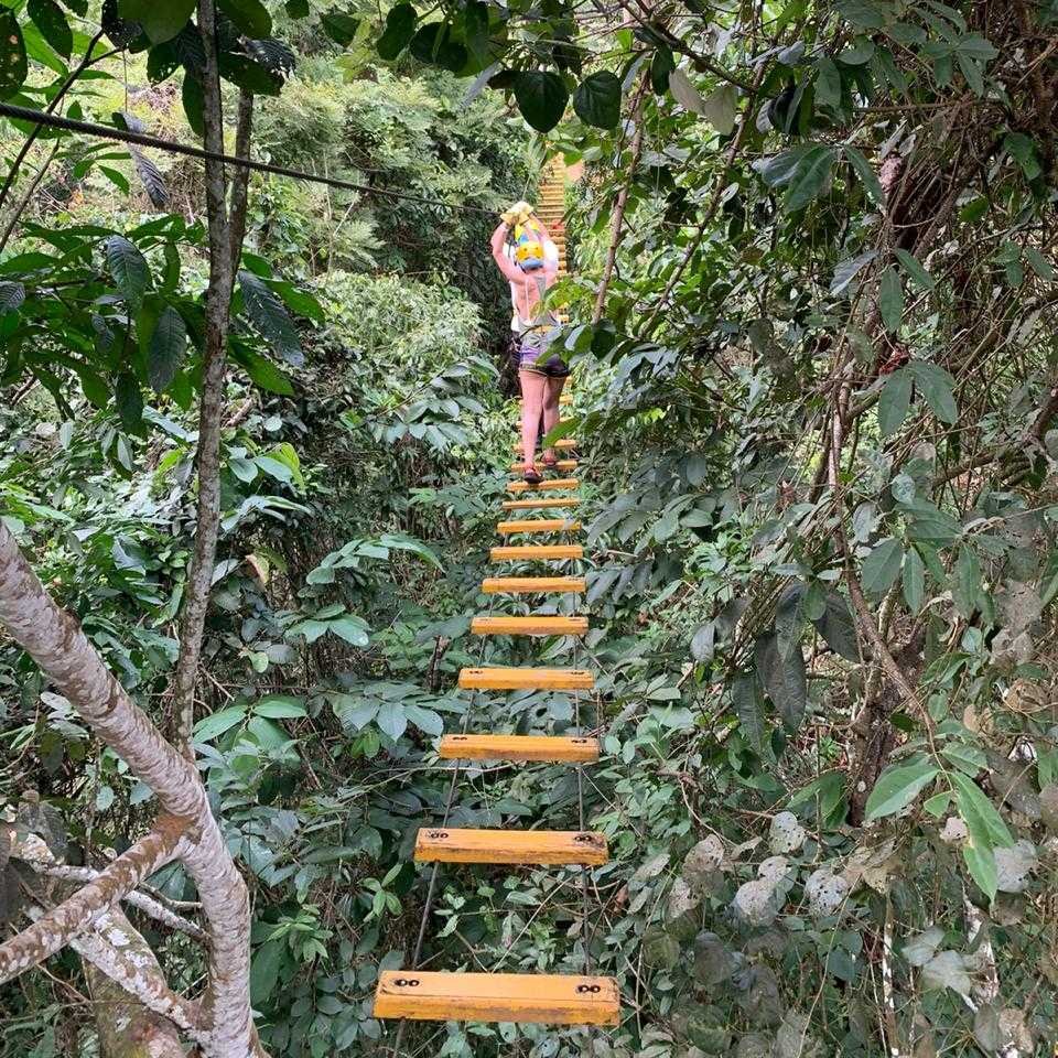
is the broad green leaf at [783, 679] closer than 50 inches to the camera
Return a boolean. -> false
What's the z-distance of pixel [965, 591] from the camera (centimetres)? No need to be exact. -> 186 centimetres
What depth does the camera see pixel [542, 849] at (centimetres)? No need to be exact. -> 311 centimetres
